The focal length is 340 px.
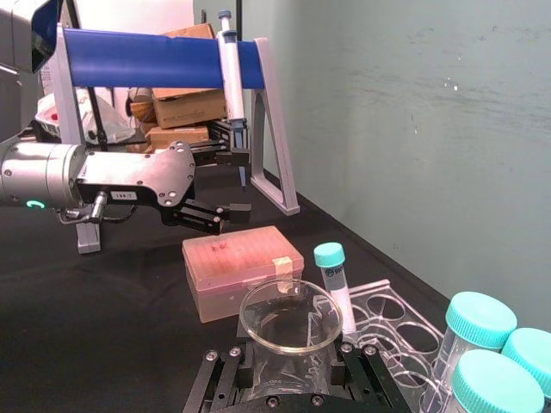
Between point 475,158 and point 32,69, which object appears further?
point 475,158

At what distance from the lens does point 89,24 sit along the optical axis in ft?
7.32

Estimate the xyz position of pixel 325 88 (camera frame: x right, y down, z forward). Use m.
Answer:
(0.171, -0.394, 1.118)

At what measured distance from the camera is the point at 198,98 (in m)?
1.75

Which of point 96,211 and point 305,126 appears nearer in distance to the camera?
point 96,211

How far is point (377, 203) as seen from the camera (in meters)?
0.99

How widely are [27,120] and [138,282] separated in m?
0.21

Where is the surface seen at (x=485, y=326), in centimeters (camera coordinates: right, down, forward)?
(11.4, 6.4, 18.1)

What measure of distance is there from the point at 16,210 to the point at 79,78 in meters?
0.28

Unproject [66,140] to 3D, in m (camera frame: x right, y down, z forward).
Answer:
(-0.256, -0.082, 0.414)

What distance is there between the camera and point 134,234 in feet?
1.61

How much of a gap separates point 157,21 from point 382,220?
88.79 inches

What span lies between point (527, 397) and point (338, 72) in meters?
1.03

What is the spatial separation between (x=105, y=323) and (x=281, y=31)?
1.27m

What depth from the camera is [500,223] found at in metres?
0.68

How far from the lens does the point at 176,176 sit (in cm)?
29.2

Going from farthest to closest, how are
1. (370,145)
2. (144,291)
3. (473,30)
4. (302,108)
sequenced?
(302,108) → (370,145) → (473,30) → (144,291)

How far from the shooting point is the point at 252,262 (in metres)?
0.35

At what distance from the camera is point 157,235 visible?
49.2 centimetres

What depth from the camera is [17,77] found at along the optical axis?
21.5cm

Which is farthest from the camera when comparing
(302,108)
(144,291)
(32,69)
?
(302,108)

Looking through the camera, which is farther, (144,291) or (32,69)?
(144,291)

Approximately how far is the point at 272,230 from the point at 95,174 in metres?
0.21
